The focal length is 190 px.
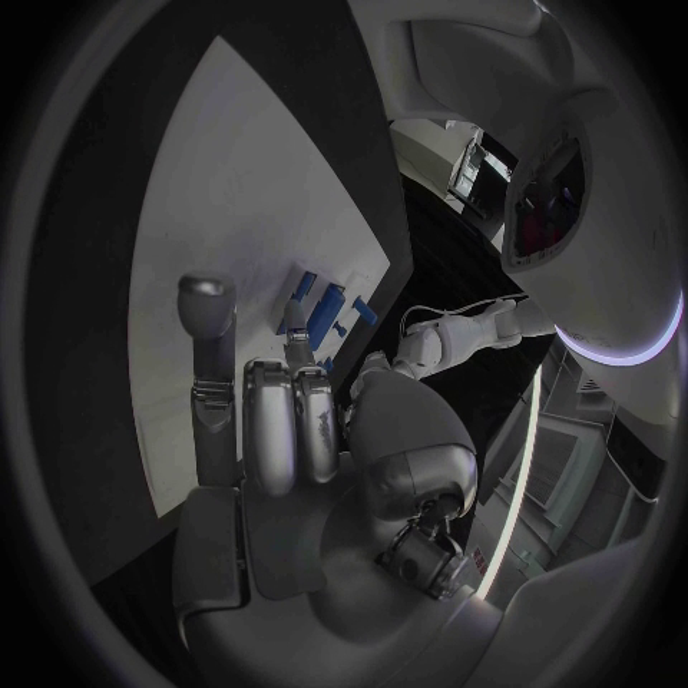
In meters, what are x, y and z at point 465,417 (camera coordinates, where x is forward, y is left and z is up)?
(1.130, -0.864, -0.411)

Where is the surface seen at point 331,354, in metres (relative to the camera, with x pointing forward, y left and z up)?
(0.405, 0.016, -0.019)

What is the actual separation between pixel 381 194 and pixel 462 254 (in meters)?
1.405

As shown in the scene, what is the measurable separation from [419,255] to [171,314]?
1557mm

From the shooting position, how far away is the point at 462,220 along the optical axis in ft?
3.848

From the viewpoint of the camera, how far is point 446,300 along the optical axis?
1.362 metres

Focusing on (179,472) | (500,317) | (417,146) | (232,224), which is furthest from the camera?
(417,146)

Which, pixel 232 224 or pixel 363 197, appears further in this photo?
pixel 363 197

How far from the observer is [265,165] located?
86 millimetres

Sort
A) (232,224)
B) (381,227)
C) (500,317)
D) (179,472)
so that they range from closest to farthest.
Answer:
(232,224) → (179,472) → (381,227) → (500,317)

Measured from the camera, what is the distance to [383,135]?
14.4 centimetres

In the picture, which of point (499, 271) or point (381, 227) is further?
point (499, 271)

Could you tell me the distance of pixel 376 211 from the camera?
0.220 m

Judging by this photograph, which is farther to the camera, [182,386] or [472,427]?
[472,427]

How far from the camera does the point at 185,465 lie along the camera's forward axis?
151mm

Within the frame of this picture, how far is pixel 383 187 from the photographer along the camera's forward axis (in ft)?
0.656

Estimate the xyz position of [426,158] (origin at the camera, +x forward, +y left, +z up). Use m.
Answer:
(1.089, -0.638, 1.085)

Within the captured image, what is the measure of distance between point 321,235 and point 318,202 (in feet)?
0.094

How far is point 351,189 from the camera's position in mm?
160

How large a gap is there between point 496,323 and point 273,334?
582 mm

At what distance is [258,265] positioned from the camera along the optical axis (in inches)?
4.91

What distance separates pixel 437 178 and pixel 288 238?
158.4cm

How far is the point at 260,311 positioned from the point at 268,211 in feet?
0.223
